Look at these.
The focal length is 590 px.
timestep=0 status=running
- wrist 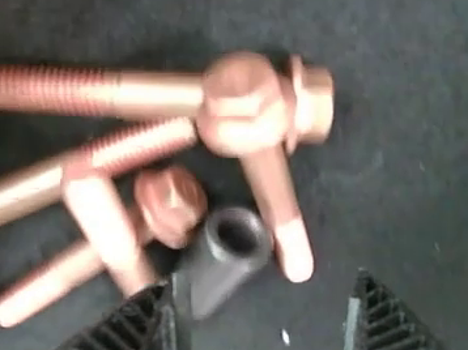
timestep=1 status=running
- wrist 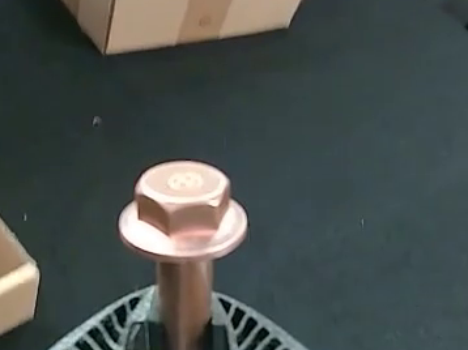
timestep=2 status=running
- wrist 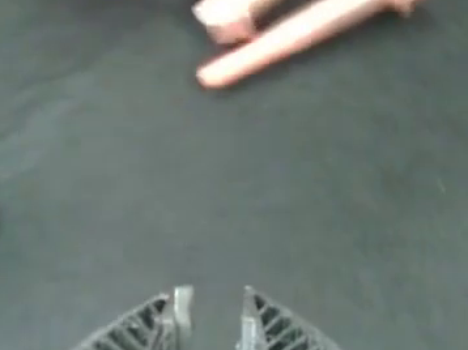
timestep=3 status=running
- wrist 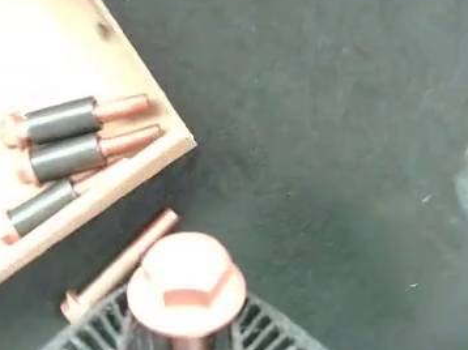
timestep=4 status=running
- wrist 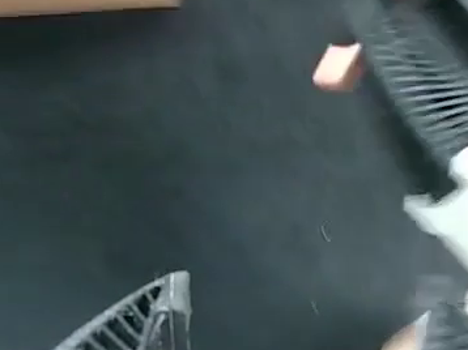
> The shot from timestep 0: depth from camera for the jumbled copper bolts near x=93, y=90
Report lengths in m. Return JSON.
{"value_m": 0.116}
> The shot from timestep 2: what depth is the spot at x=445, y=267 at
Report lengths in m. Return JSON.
{"value_m": 0.210}
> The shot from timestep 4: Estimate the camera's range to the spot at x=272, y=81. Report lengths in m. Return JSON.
{"value_m": 0.354}
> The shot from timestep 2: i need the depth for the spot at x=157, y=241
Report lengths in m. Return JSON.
{"value_m": 0.214}
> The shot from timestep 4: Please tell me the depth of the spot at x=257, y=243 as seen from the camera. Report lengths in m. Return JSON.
{"value_m": 0.328}
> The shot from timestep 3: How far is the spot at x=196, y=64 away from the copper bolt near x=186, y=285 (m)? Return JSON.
{"value_m": 0.225}
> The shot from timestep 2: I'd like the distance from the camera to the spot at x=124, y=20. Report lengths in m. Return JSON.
{"value_m": 0.203}
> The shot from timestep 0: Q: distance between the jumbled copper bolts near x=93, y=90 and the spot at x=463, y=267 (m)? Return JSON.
{"value_m": 0.098}
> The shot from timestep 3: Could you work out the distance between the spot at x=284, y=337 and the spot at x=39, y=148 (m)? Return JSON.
{"value_m": 0.242}
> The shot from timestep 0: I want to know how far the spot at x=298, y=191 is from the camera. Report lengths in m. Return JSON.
{"value_m": 0.134}
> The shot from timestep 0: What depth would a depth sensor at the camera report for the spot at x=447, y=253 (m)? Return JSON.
{"value_m": 0.145}
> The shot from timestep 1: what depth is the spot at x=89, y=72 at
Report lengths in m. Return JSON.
{"value_m": 0.425}
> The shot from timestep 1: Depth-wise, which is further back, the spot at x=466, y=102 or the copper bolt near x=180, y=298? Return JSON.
{"value": "spot at x=466, y=102"}
